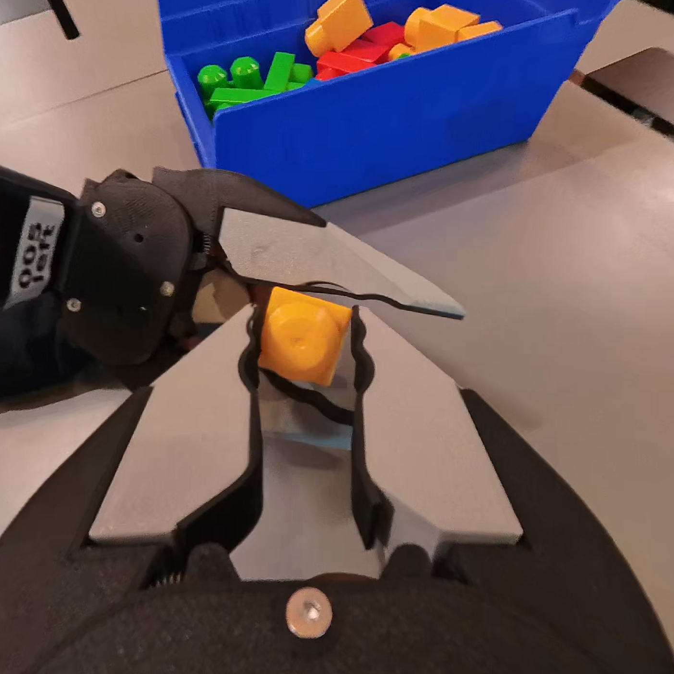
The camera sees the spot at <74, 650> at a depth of 4 cm.
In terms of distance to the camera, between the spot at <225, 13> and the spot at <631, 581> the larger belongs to the spot at <225, 13>.
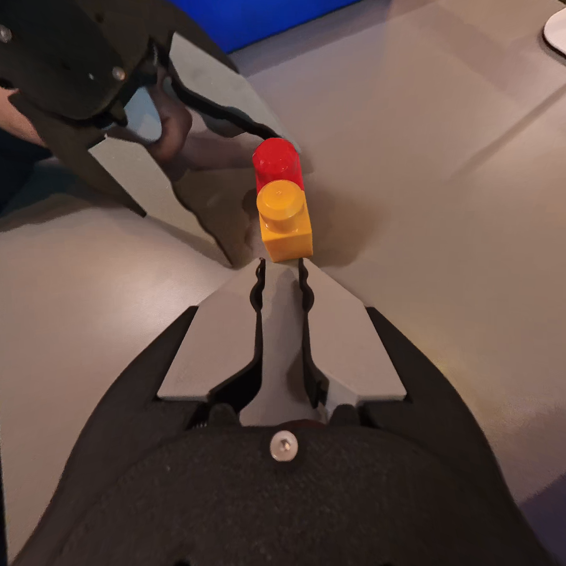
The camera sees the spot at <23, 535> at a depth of 15 cm.
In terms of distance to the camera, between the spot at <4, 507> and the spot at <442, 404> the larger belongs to the spot at <4, 507>.
